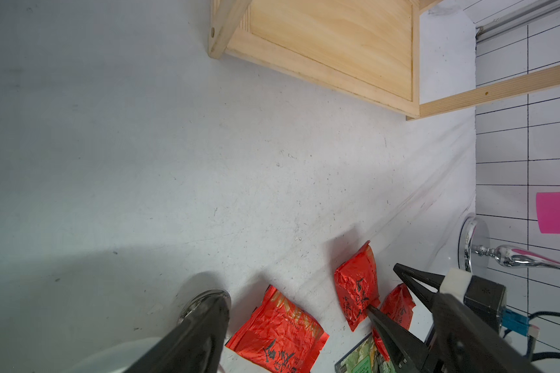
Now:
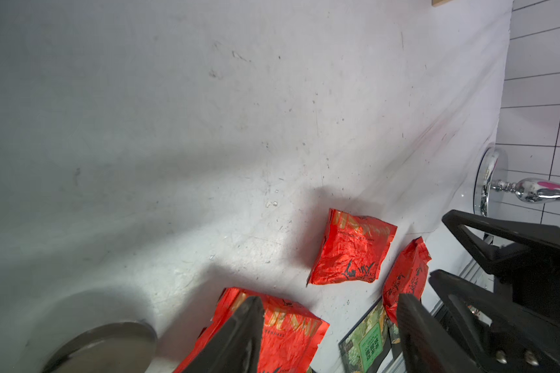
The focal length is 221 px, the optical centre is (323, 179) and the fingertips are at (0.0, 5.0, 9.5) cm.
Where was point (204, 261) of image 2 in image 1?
[257, 268]
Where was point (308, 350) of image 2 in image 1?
[312, 351]
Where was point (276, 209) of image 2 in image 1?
[300, 242]
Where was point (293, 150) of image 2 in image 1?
[313, 206]
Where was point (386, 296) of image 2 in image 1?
[375, 330]
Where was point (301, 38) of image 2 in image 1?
[323, 145]
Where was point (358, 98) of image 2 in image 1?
[355, 177]
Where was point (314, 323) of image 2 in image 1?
[318, 329]
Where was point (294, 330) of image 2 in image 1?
[306, 328]
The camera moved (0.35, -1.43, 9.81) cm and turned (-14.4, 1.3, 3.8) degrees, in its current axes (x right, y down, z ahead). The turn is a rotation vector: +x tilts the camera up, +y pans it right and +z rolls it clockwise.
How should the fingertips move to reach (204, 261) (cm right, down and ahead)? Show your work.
Match in image 1: (257, 268)
Lens distortion: small
Without the rotation = (257, 268) rotated by (14.4, -1.3, -3.8) degrees = (260, 213)
Disparity in x = 260 - 204 = 56 px
Pixels from centre = 260 - 323 = -63 px
Depth = (focal length * move right - pixels from centre * move ahead) / disparity = (221 * 0.35 - (-63) * 9.81) / 56 = (77.35 - (-618.03)) / 56 = 695.38 / 56 = 12.4 cm
Right of the camera ~ -6.8 cm
Down from the camera ~ 4.3 cm
From the fingertips = (right, down, depth) - fingertips = (-6.8, 4.3, 12.4) - (0.0, 5.0, 9.5) = (-6.8, -0.7, 2.9) cm
Is that point where the fingertips would close? no
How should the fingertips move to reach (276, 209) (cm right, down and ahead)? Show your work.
Match in image 1: (300, 242)
Lens distortion: small, but non-square pixels can throw off triangulation
Estimated depth ~ 15.0 cm
Right of the camera = (x - centre x) * depth / focal length = (276 - 323) * 15.0 / 221 = -3.2 cm
Down from the camera = (y - centre y) * depth / focal length = (209 - 179) * 15.0 / 221 = 2.0 cm
From the fingertips = (right, down, depth) - fingertips = (-3.2, 2.0, 15.0) - (0.0, 5.0, 9.5) = (-3.2, -3.0, 5.5) cm
Is that point where the fingertips would close? no
